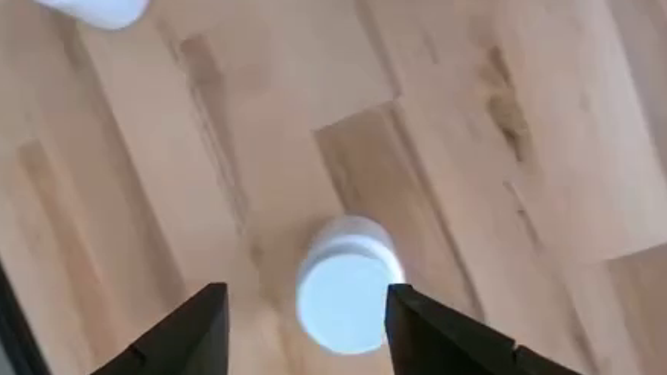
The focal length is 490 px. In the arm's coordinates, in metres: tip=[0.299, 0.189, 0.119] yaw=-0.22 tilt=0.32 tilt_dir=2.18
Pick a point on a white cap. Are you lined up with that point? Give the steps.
White cap: at (352, 267)
Spot straight below the gripper: (340, 248)
Gap right in the picture ~ 0.004 m
Gap up in the picture ~ -0.005 m
Picture right, in the arm's axes = (cos(yaw), sin(yaw)) = (cos(-0.22), sin(-0.22)) = (0.976, -0.218)
Picture up, in the arm's axes = (-sin(yaw), cos(yaw)) = (0.218, 0.976)
Move = gap right * picture right + gap up * picture up = 0.004 * (0.976, -0.218) + (-0.005) * (0.218, 0.976) = (0.003, -0.006) m
New position = tip + move = (0.299, 0.189) + (0.003, -0.006) = (0.302, 0.183) m
Length of the move = sqrt(0.003**2 + (-0.006)**2) = 0.007 m
Lined up (within 0.02 m)? 0.007 < 0.02, so yes
